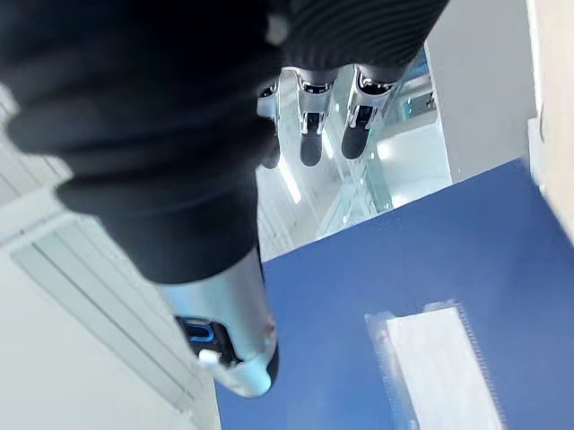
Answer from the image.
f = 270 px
the spot at pixel x=219, y=354 z-depth (inches): 3
the spot at pixel x=189, y=305 z-depth (inches): 3
the spot at pixel x=160, y=144 z-depth (inches): 2
the spot at pixel x=374, y=23 z-depth (inches): 3
the spot at pixel x=361, y=57 z-depth (inches): 3
the spot at pixel x=312, y=144 z-depth (inches): 8
est. distance the spot at pixel x=219, y=354 to the spot at pixel x=361, y=57 (inches): 4
d(the spot at pixel x=312, y=144, the spot at pixel x=133, y=248) (inches): 6
